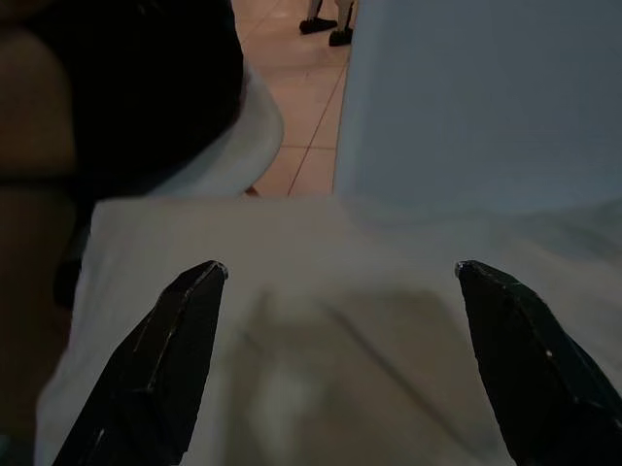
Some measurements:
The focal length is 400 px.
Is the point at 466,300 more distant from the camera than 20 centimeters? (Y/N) N
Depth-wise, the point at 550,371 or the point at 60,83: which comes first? point at 550,371
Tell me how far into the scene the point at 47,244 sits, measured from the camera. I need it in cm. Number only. 36.6
